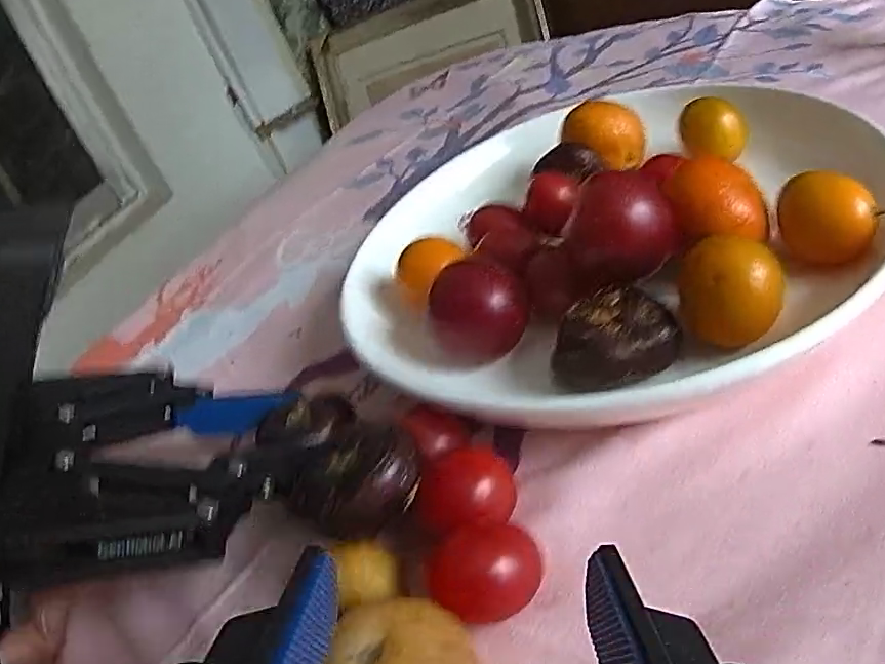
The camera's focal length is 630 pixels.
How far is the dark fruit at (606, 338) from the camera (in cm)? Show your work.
Physical span ≈ 4.3 cm
Edge pixels: (551, 353), (675, 321)
Apparent span = √((675 - 551)² + (353 - 321)²) = 128 px
Distance from the camera = focal length × physical span / apparent span = 630 × 4.3 / 128 = 21.2 cm
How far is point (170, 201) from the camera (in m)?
1.309
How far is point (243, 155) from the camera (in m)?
1.438
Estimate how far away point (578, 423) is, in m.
0.181
